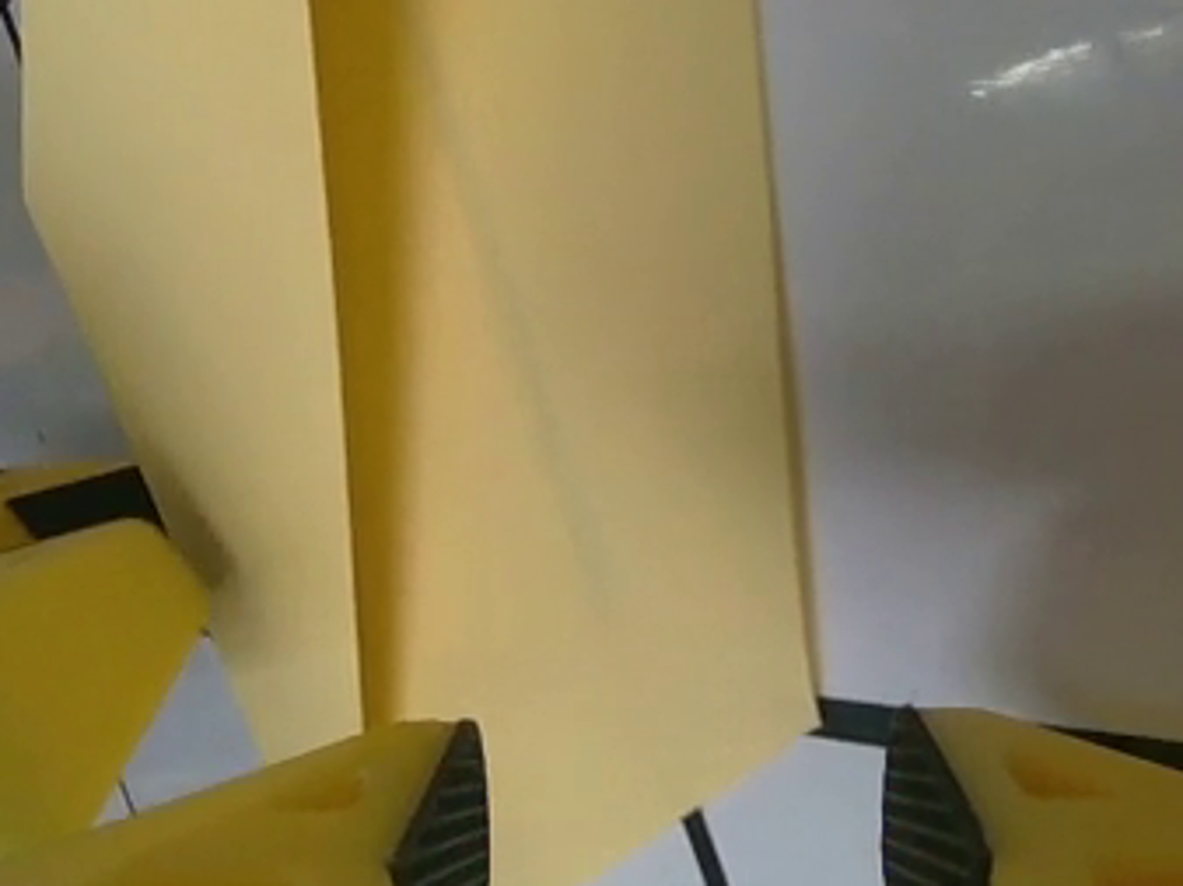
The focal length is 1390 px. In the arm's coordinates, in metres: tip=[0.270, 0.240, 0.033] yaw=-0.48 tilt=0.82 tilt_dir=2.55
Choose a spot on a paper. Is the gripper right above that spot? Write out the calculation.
Paper: pixel (561, 390)
Where the gripper would land: (889, 644)
Gap right in the image: about -0.037 m
Gap up in the image: about 0.009 m
Image right, in the arm's axes = (cos(yaw), sin(yaw)) = (cos(-0.48), sin(-0.48)) = (0.887, -0.462)
Image up, in the arm's axes = (-sin(yaw), cos(yaw)) = (0.462, 0.887)
Move = gap right * image right + gap up * image up = -0.037 * (0.887, -0.462) + 0.009 * (0.462, 0.887) = (-0.029, 0.025) m
Target = tip + move = (0.270, 0.240) + (-0.029, 0.025) = (0.241, 0.265) m
Length of the move = sqrt((-0.029)^2 + 0.025^2) = 0.038 m
Lined up (within 0.02 m)? 0.038 >= 0.02, so no
